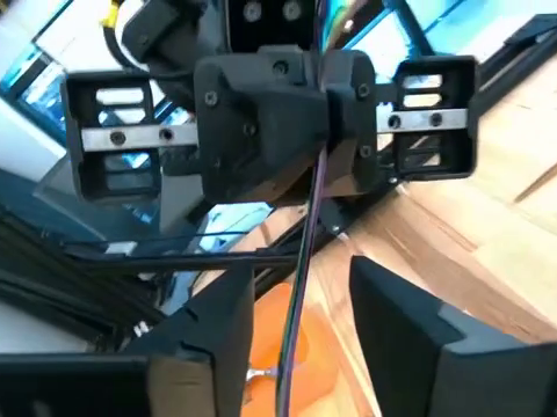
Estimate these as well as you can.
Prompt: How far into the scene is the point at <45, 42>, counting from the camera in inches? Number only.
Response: 101

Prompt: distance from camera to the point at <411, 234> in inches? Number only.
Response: 19

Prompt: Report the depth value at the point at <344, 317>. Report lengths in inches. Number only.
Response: 18

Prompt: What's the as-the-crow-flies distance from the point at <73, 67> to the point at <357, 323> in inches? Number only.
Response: 124

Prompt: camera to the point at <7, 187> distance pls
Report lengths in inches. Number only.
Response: 98

